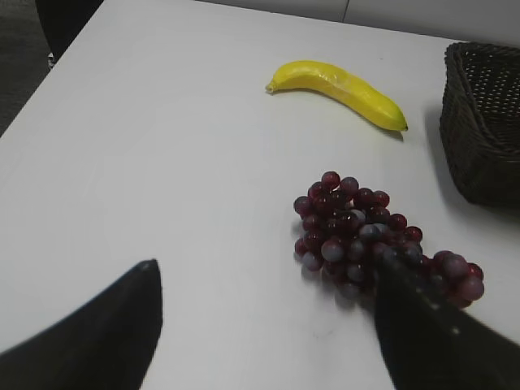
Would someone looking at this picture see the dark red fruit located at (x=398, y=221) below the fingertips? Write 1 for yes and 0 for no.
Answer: 0
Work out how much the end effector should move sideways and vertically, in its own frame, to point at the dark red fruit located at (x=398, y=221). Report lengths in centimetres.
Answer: Right 12.6 cm and down 9.7 cm
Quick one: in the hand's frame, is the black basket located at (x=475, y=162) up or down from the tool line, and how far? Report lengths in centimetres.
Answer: Down 5.1 cm
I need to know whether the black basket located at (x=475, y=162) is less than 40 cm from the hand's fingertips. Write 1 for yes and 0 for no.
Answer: 1
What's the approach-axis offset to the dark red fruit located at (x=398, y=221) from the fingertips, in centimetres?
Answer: 23.7 cm
